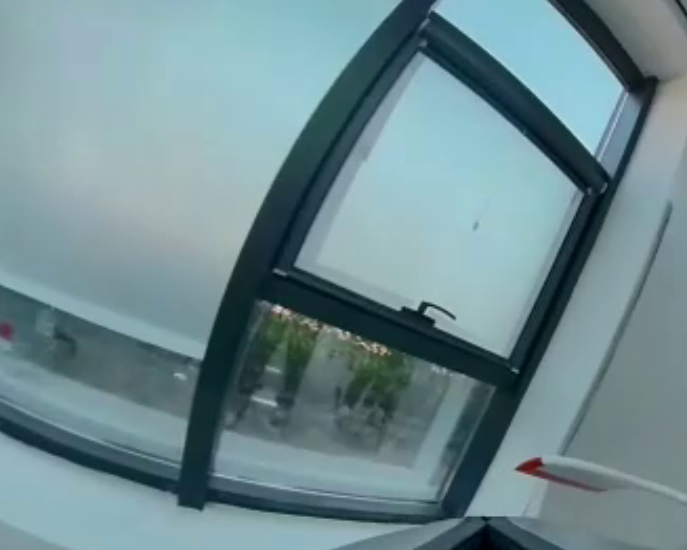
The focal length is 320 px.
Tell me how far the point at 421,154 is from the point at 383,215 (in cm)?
22.4

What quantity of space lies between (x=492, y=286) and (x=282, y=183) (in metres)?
0.722

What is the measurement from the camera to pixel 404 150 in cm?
97.1

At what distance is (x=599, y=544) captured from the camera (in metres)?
0.044

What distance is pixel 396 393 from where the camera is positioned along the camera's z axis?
1.010 m

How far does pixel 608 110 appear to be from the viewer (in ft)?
3.526

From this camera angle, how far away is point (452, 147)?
0.988 metres

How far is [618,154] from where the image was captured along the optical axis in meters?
0.967

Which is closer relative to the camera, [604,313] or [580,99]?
[604,313]

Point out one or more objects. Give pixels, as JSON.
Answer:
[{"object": "squeegee", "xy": [610, 479]}]

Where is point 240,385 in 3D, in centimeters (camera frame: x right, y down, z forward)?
(-30.7, 29.7, 92.7)

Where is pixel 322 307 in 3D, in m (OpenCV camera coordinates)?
(-0.057, 0.085, 0.888)

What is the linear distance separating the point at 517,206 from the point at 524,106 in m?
0.338

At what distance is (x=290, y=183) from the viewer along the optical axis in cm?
82.5

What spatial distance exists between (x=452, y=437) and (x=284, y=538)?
69.5 centimetres

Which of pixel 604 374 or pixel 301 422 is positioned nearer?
pixel 604 374

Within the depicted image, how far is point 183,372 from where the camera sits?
0.885m
